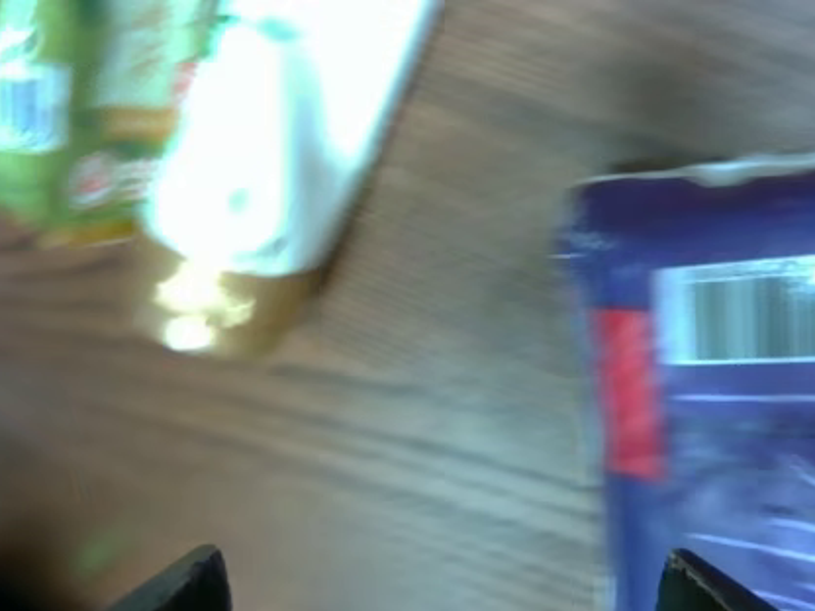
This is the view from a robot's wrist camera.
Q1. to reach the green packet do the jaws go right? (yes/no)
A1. no

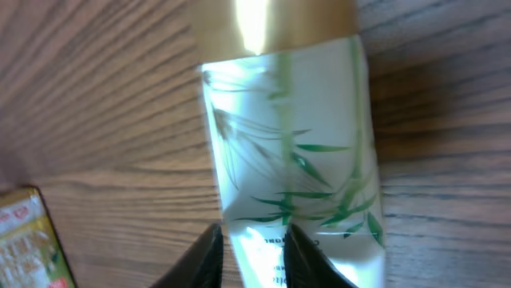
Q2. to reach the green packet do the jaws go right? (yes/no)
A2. no

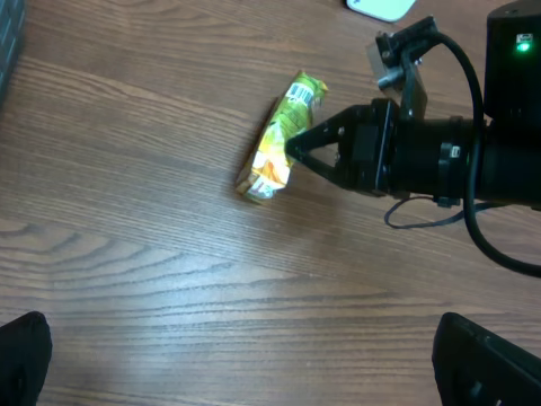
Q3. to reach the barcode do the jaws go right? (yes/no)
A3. yes

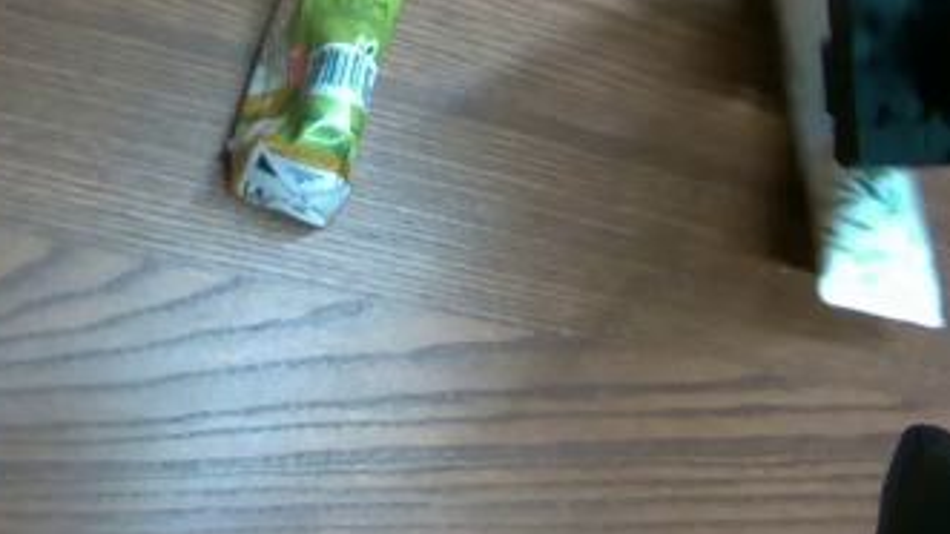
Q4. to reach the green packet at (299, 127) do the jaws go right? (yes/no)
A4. no

